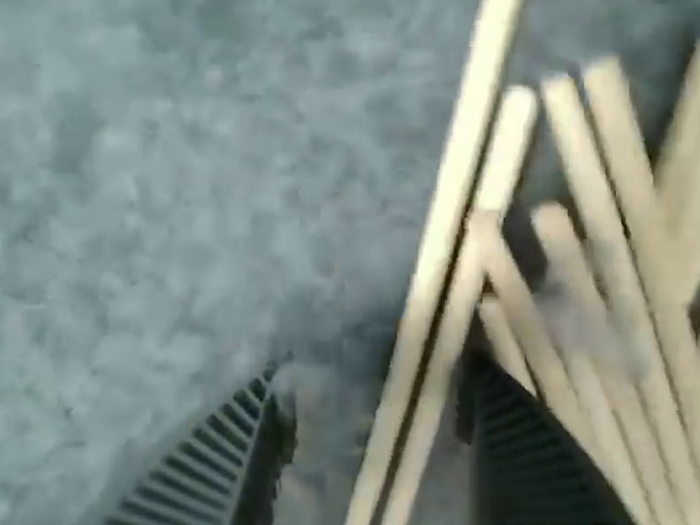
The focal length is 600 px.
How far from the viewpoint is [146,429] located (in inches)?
5.21

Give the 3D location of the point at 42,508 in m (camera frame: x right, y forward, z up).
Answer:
(-0.072, 0.137, -0.057)

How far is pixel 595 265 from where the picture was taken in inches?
4.69

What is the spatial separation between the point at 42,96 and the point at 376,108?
5.9 cm

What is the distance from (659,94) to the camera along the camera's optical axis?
0.12 meters

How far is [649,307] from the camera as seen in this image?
0.405 ft

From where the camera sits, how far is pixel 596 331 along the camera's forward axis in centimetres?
12.3

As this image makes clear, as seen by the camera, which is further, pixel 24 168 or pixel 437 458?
pixel 437 458

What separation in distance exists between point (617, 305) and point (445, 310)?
0.03 meters

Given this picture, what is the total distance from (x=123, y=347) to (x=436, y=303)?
66 millimetres

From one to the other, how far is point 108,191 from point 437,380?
0.252 feet

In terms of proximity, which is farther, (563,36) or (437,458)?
(437,458)

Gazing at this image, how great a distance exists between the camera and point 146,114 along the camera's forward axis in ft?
0.35

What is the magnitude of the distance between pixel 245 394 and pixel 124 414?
0.04 meters

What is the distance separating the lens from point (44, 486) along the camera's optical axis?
5.32 inches

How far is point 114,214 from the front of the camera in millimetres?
114

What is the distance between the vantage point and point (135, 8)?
4.02 inches

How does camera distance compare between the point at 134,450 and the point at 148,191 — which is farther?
the point at 134,450

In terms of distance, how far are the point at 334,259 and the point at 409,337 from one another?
23mm

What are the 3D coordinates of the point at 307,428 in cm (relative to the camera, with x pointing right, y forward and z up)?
(-1.0, 13.6, -3.8)

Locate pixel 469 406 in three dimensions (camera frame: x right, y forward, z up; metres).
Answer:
(0.023, 0.114, -0.027)
